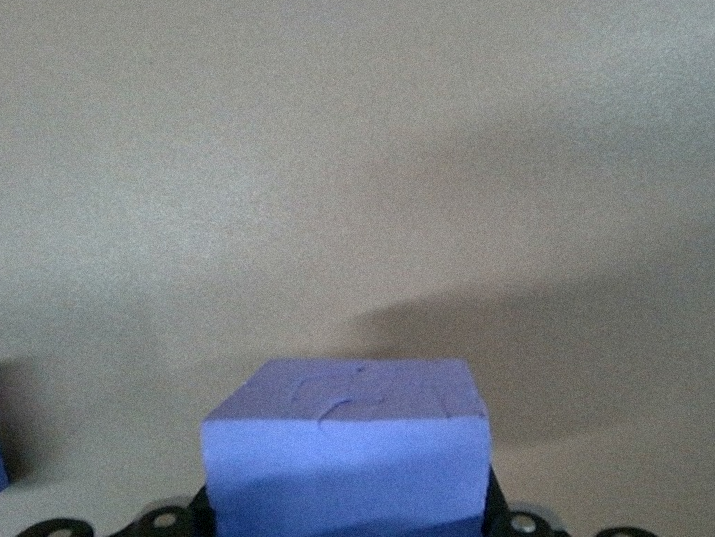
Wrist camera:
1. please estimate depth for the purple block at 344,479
11.0 centimeters
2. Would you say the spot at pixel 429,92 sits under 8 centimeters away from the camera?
no
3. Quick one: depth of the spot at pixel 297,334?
22.6 centimeters
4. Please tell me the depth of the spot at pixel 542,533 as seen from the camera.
10.7 centimeters
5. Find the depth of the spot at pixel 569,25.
19.8 centimeters
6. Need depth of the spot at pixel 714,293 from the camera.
20.7 centimeters
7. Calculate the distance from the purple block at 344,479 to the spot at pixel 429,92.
15.0 centimeters
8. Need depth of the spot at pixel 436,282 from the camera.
21.8 centimeters
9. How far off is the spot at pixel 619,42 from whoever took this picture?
19.7 centimeters
